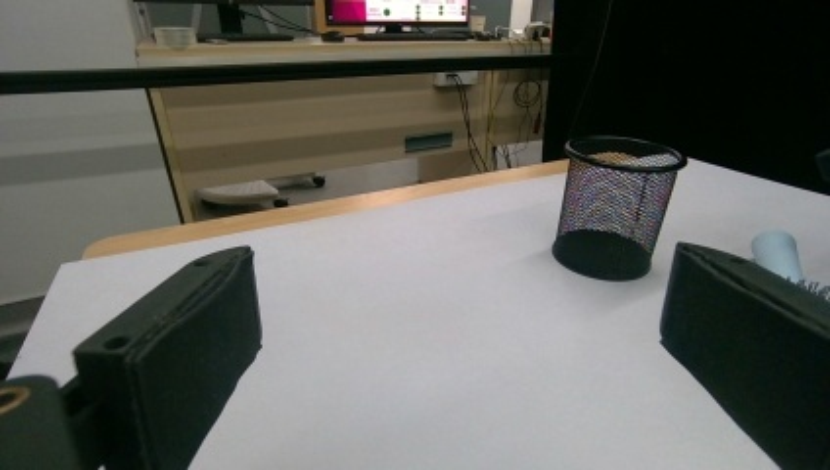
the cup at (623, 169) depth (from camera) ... 303 mm
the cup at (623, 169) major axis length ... 124 mm
